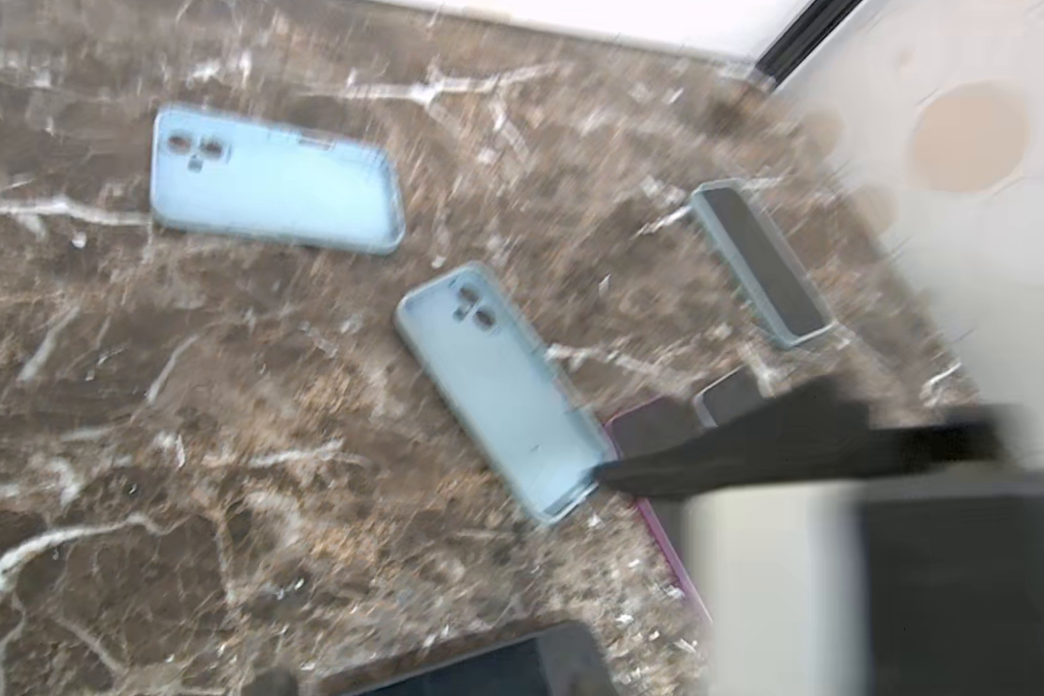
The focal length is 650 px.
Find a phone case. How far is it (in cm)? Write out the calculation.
Position in the image: (247, 177)
Opposite edges: (151, 163), (398, 195)
Size in the image = √((398 − 151)² + (195 − 163)²) = 249 px
Physical size ≈ 15.1 cm
Distance = focal length × physical size ÷ size in the image = 650 × 15.1 ÷ 249 = 39.4 cm
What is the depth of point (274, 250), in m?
0.378
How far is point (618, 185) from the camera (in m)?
0.548
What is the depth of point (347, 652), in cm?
29.1
